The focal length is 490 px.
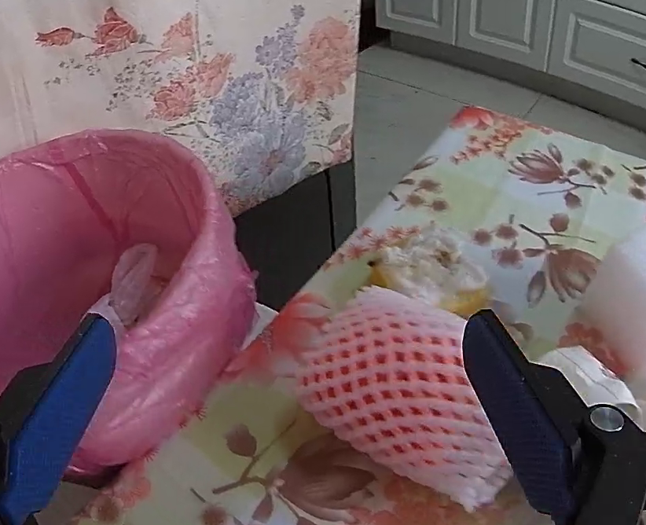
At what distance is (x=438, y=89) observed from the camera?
65.96 inches

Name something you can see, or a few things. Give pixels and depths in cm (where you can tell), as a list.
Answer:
- peel scrap (429, 269): 28.3 cm
- pink foam net (397, 404)

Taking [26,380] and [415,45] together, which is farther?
[415,45]

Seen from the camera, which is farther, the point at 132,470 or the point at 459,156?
the point at 459,156

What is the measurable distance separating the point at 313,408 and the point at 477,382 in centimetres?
12.3

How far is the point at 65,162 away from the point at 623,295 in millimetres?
400

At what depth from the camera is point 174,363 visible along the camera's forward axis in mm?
218

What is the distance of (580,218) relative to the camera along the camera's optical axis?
33.6cm

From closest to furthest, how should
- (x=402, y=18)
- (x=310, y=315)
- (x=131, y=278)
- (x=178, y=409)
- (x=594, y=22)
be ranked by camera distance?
(x=178, y=409) → (x=310, y=315) → (x=131, y=278) → (x=594, y=22) → (x=402, y=18)

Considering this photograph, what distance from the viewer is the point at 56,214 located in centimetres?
36.3

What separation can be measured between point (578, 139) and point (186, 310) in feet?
1.249

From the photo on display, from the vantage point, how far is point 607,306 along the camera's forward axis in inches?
9.93

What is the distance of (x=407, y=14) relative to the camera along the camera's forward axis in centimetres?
174.0

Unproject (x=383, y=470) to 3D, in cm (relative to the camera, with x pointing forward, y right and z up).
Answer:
(23.2, 3.2, -10.7)

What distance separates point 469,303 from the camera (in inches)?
10.66

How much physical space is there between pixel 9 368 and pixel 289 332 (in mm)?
253

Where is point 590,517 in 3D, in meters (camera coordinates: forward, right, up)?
(0.055, 0.038, -0.038)

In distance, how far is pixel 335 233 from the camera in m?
0.866
